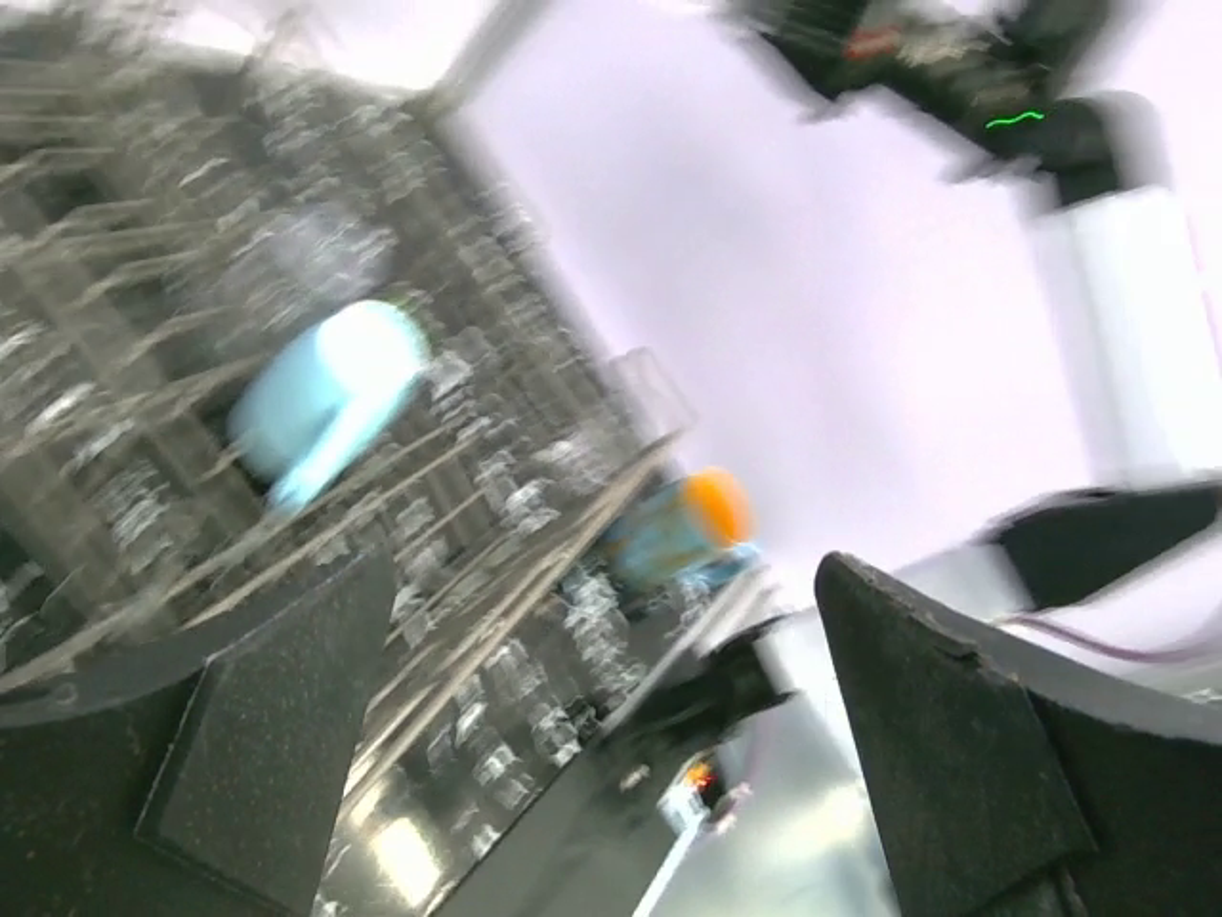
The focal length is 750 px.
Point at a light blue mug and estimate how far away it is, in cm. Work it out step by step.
Position in the image: (329, 402)
Opposite edges: (280, 351), (372, 443)
Apparent size = √((372 − 280)² + (443 − 351)²) = 130 px
Real size ≈ 7.9 cm
Distance = focal length × real size ÷ apparent size = 750 × 7.9 ÷ 130 = 45.6 cm
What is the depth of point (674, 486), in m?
0.726
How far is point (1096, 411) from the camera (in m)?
0.458
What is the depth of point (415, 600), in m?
0.569
